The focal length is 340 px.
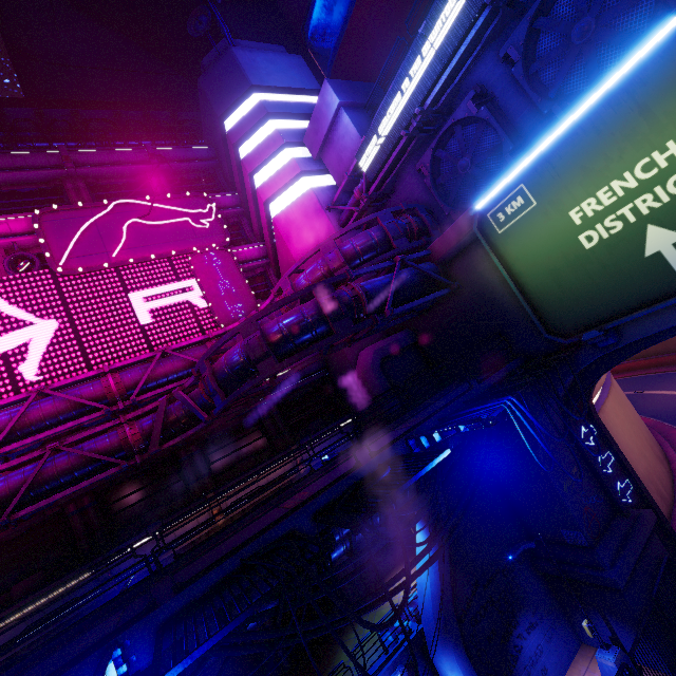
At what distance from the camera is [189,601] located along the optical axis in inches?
258

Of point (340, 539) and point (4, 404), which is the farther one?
point (4, 404)

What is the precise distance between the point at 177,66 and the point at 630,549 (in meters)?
54.7

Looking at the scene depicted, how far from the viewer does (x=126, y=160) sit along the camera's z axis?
76.7ft

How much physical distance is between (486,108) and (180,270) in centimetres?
1800

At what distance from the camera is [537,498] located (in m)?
15.2

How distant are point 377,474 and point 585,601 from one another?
1350 centimetres

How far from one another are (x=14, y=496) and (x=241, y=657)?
1280cm

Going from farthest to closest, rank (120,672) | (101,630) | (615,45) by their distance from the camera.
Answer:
(615,45) → (101,630) → (120,672)

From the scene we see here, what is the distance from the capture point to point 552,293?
36.9 feet

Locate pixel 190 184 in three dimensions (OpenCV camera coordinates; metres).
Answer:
(-11.31, -11.80, 25.95)

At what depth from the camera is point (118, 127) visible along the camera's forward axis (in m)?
30.5

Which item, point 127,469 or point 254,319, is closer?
point 254,319

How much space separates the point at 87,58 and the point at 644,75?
198 feet

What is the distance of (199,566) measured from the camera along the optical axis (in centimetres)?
841

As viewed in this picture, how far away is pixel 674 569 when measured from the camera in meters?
13.8

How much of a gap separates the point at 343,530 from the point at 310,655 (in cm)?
423

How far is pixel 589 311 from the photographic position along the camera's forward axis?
1058cm

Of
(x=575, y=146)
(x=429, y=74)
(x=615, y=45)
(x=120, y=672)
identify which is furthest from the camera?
(x=429, y=74)

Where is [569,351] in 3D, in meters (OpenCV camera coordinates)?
(7.53, 0.43, 10.98)

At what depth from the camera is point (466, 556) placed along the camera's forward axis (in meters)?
14.6

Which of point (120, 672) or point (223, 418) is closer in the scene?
point (120, 672)

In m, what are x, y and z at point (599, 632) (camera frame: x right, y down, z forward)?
(11.12, 12.52, 14.38)
